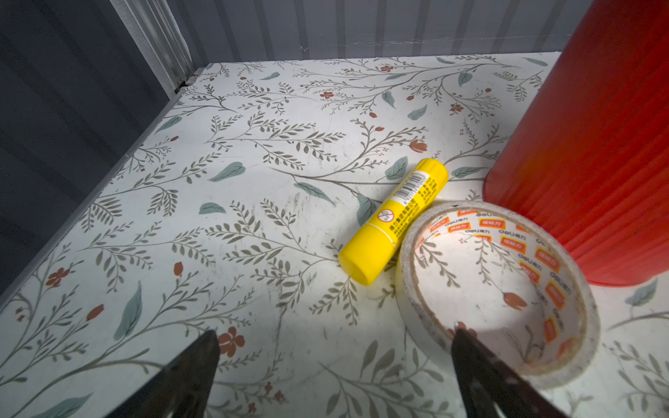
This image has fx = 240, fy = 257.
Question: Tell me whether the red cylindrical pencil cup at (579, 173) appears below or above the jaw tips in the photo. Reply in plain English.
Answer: In the photo, the red cylindrical pencil cup at (579, 173) is above the jaw tips.

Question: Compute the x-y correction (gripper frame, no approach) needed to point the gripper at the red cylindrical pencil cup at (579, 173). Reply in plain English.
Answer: Move the gripper 4.5 in right and 2.1 in up.

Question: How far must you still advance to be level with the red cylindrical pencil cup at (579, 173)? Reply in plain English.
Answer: Around 1.6 in to go.

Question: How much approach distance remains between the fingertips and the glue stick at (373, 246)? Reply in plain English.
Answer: Around 2.0 in to go.

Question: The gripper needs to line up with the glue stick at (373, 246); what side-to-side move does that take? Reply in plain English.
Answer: For the glue stick at (373, 246): 0.9 in right.

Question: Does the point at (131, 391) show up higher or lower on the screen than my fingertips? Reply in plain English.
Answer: In the picture, the point at (131, 391) appears lower than the fingertips.

